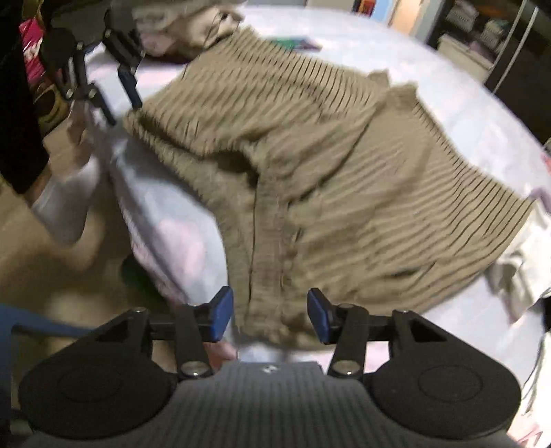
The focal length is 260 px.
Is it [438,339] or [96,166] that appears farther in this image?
[96,166]

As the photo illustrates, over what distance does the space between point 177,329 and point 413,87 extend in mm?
545

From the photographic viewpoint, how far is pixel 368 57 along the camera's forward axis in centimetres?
58.9

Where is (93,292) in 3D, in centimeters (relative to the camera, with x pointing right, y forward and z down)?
(-64.5, 74.2, 21.6)

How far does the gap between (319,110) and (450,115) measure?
47.0cm

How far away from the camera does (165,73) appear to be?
37.5cm

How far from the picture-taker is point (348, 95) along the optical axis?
329mm

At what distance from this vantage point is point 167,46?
0.368 meters

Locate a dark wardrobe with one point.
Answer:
(517,51)

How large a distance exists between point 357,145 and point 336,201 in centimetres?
9.3

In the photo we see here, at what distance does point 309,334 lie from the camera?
0.583 ft

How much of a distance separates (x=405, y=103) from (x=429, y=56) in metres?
0.979

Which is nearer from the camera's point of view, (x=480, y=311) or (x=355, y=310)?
(x=355, y=310)

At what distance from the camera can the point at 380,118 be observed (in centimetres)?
32.3

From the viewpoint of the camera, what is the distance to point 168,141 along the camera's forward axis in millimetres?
244

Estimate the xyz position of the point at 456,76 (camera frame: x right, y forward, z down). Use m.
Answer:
(0.853, 0.810, -0.724)

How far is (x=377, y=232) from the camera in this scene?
22.9cm

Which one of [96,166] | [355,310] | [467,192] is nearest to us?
[355,310]
